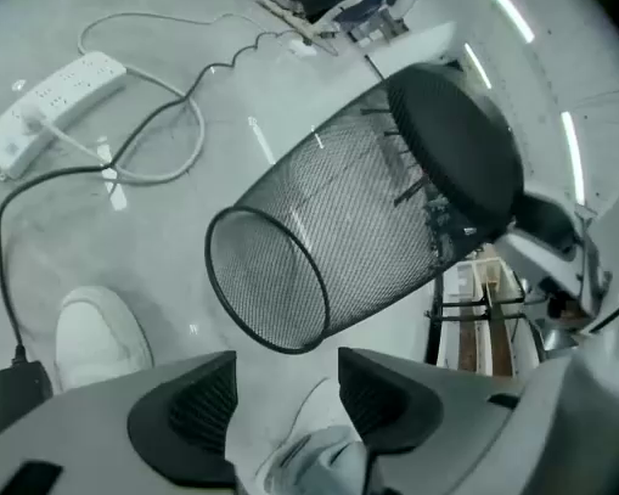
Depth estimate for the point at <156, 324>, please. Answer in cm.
Its depth is about 16.9 centimetres.
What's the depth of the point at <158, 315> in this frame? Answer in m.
It's roughly 0.174 metres from the lens.
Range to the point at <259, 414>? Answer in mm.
About 240 millimetres.
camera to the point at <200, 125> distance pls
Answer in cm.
Roughly 24.9 centimetres.
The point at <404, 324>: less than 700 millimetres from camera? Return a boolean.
false
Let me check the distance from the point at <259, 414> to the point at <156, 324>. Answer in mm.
Just about 238 millimetres.
